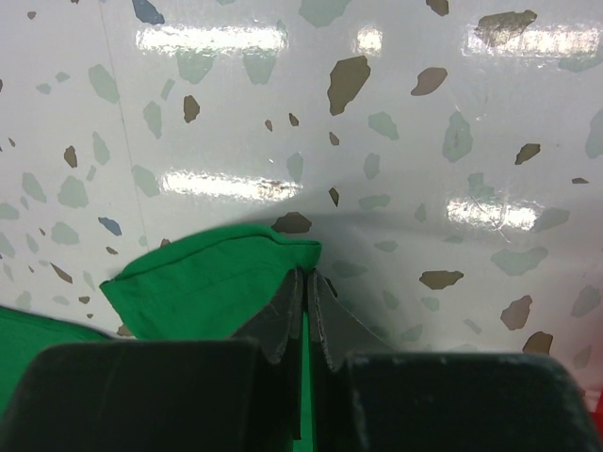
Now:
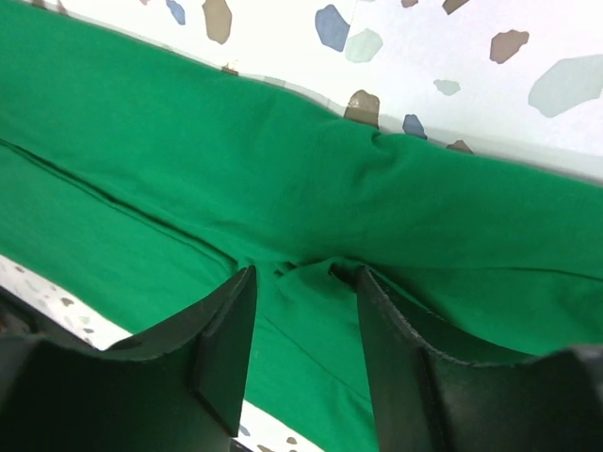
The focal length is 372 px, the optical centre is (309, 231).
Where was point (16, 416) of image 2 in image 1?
on the gripper
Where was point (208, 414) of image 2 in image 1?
on the gripper
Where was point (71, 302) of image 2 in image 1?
out of view
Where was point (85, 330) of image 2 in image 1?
out of view
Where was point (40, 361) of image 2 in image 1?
on the gripper
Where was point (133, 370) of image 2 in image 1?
on the gripper
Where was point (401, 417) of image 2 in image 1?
on the gripper
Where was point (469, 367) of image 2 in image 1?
on the gripper
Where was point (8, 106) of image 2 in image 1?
out of view
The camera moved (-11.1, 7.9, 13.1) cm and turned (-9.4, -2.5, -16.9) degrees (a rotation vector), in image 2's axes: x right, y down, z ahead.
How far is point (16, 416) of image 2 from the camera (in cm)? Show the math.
Match in image 1: it moves with the camera, so can't triangulate
Estimated depth ≈ 3.3 cm
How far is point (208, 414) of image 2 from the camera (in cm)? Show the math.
Match in image 1: it moves with the camera, so can't triangulate
Estimated depth ≈ 8.1 cm
